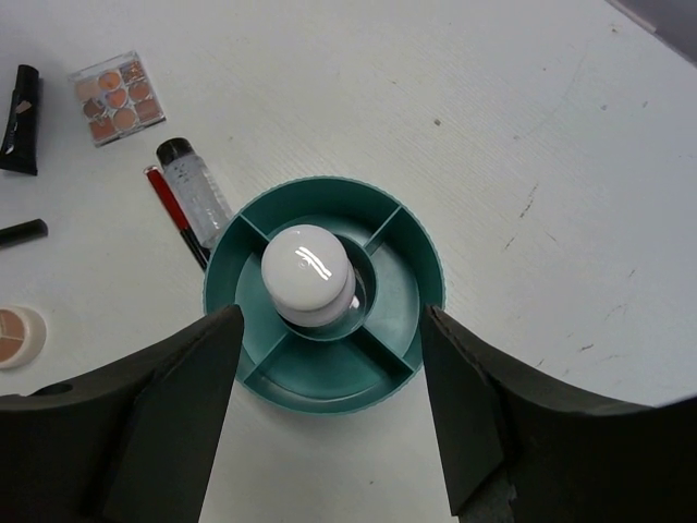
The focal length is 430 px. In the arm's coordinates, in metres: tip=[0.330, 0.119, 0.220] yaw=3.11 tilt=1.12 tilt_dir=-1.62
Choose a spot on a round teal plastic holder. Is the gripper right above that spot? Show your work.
Round teal plastic holder: pixel (340, 367)
Going straight down, the gripper lands at: (331, 335)
Gap right in the image ≈ 0.007 m
Gap up in the image ≈ -0.017 m
Image right, in the arm's axes = (cos(yaw), sin(yaw)) = (cos(3.11), sin(3.11)) = (-1.000, 0.032)
Image up, in the arm's axes = (-sin(yaw), cos(yaw)) = (-0.032, -1.000)
Move = gap right × image right + gap up × image up = 0.007 × (-1.000, 0.032) + (-0.017) × (-0.032, -1.000) = (-0.006, 0.017) m
Goal = tip + move = (0.330, 0.119) + (-0.006, 0.017) = (0.324, 0.136) m
Length of the move = √((-0.006)² + 0.017²) = 0.018 m
Lined up (within 0.02 m)? 0.018 < 0.02, so yes
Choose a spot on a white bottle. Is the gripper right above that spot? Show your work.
White bottle: pixel (204, 206)
Going straight down, the gripper lands at: (331, 335)
Gap right in the image ≈ -0.102 m
Gap up in the image ≈ 0.106 m
Image right, in the arm's axes = (cos(yaw), sin(yaw)) = (cos(3.11), sin(3.11)) = (-1.000, 0.032)
Image up, in the arm's axes = (-sin(yaw), cos(yaw)) = (-0.032, -1.000)
Move = gap right × image right + gap up × image up = -0.102 × (-1.000, 0.032) + 0.106 × (-0.032, -1.000) = (0.099, -0.109) m
Goal = tip + move = (0.330, 0.119) + (0.099, -0.109) = (0.429, 0.010) m
Length of the move = √(0.099² + (-0.109)²) = 0.147 m
Lined up (within 0.02 m)? 0.147 ≥ 0.02, so no
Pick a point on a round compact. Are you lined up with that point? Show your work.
Round compact: pixel (23, 327)
Going straight down, the gripper lands at: (331, 335)
Gap right in the image ≈ -0.240 m
Gap up in the image ≈ 0.011 m
Image right, in the arm's axes = (cos(yaw), sin(yaw)) = (cos(3.11), sin(3.11)) = (-1.000, 0.032)
Image up, in the arm's axes = (-sin(yaw), cos(yaw)) = (-0.032, -1.000)
Move = gap right × image right + gap up × image up = -0.240 × (-1.000, 0.032) + 0.011 × (-0.032, -1.000) = (0.240, -0.019) m
Goal = tip + move = (0.330, 0.119) + (0.240, -0.019) = (0.570, 0.100) m
Length of the move = √(0.240² + (-0.019)²) = 0.241 m
Lined up (within 0.02 m)? 0.241 ≥ 0.02, so no
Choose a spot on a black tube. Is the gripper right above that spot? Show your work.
Black tube: pixel (17, 153)
Going straight down, the gripper lands at: (331, 335)
Gap right in the image ≈ -0.269 m
Gap up in the image ≈ 0.159 m
Image right, in the arm's axes = (cos(yaw), sin(yaw)) = (cos(3.11), sin(3.11)) = (-1.000, 0.032)
Image up, in the arm's axes = (-sin(yaw), cos(yaw)) = (-0.032, -1.000)
Move = gap right × image right + gap up × image up = -0.269 × (-1.000, 0.032) + 0.159 × (-0.032, -1.000) = (0.264, -0.168) m
Goal = tip + move = (0.330, 0.119) + (0.264, -0.168) = (0.594, -0.049) m
Length of the move = √(0.264² + (-0.168)²) = 0.313 m
Lined up (within 0.02 m)? 0.313 ≥ 0.02, so no
